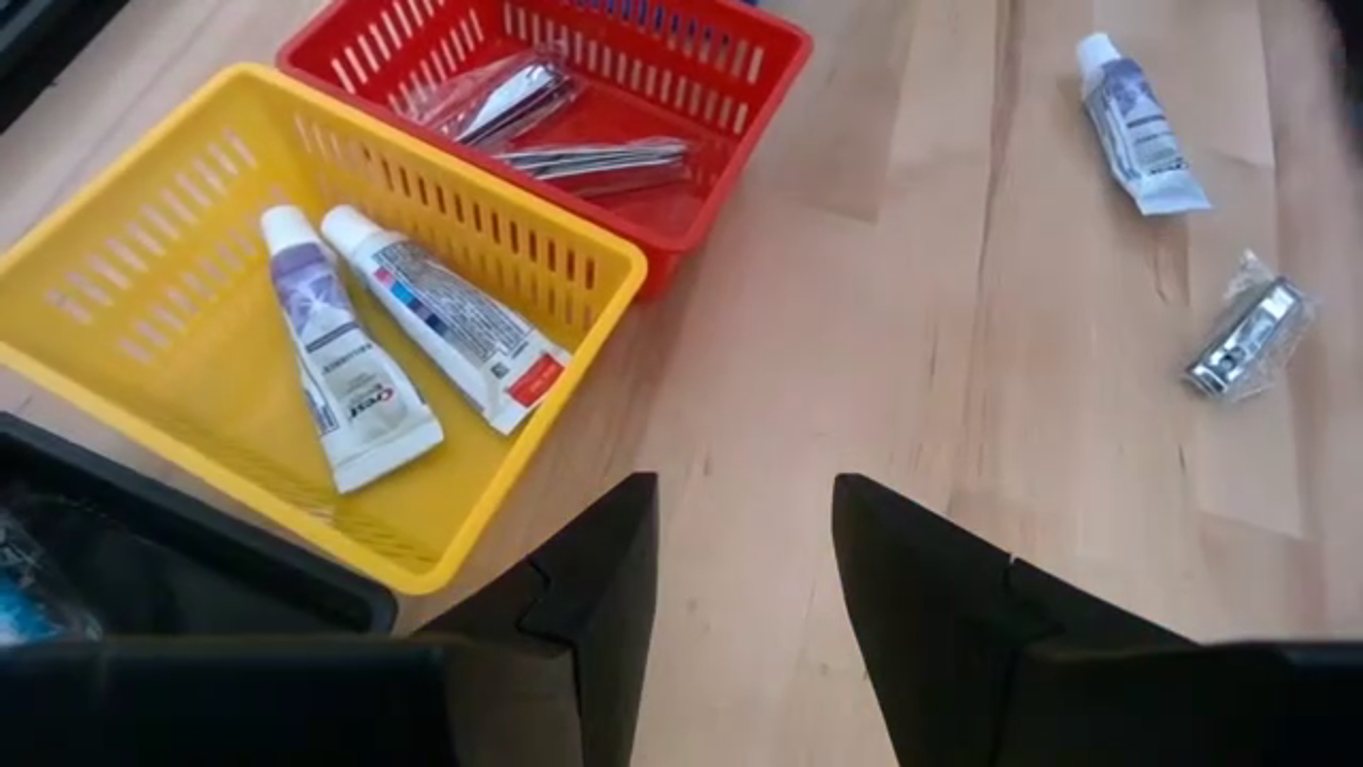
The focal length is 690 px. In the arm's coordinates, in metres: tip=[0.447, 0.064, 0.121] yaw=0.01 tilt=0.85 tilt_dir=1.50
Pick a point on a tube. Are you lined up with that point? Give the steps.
Tube: at (1140, 126)
Going straight down, the gripper lands at: (684, 634)
Error right in the picture ≈ 0.201 m
Error up in the picture ≈ 0.214 m
Picture right, in the arm's axes = (cos(yaw), sin(yaw)) = (cos(0.01), sin(0.01)) = (1.000, 0.010)
Picture up, in the arm's axes = (-sin(yaw), cos(yaw)) = (-0.010, 1.000)
Move = error right × picture right + error up × picture up = 0.201 × (1.000, 0.010) + 0.214 × (-0.010, 1.000) = (0.199, 0.216) m
New position = tip + move = (0.447, 0.064) + (0.199, 0.216) = (0.646, 0.280) m
Distance to move = √(0.199² + 0.216²) = 0.294 m
Lined up (within 0.02 m)? 0.294 ≥ 0.02, so no
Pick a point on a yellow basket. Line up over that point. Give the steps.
Yellow basket: at (128, 320)
Going straight down, the gripper lands at: (684, 634)
Error right in the picture ≈ -0.179 m
Error up in the picture ≈ 0.086 m
Picture right, in the arm's axes = (cos(yaw), sin(yaw)) = (cos(0.01), sin(0.01)) = (1.000, 0.010)
Picture up, in the arm's axes = (-sin(yaw), cos(yaw)) = (-0.010, 1.000)
Move = error right × picture right + error up × picture up = -0.179 × (1.000, 0.010) + 0.086 × (-0.010, 1.000) = (-0.180, 0.084) m
New position = tip + move = (0.447, 0.064) + (-0.180, 0.084) = (0.267, 0.148) m
Distance to move = √((-0.180)² + 0.084²) = 0.199 m
Lined up to begin with (within 0.02 m)? 0.199 ≥ 0.02, so no
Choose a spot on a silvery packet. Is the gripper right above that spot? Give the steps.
Silvery packet: at (1246, 344)
Going straight down, the gripper lands at: (684, 634)
Error right in the picture ≈ 0.227 m
Error up in the picture ≈ 0.114 m
Picture right, in the arm's axes = (cos(yaw), sin(yaw)) = (cos(0.01), sin(0.01)) = (1.000, 0.010)
Picture up, in the arm's axes = (-sin(yaw), cos(yaw)) = (-0.010, 1.000)
Move = error right × picture right + error up × picture up = 0.227 × (1.000, 0.010) + 0.114 × (-0.010, 1.000) = (0.226, 0.116) m
New position = tip + move = (0.447, 0.064) + (0.226, 0.116) = (0.673, 0.180) m
Distance to move = √(0.226² + 0.116²) = 0.254 m
Lined up (within 0.02 m)? 0.254 ≥ 0.02, so no
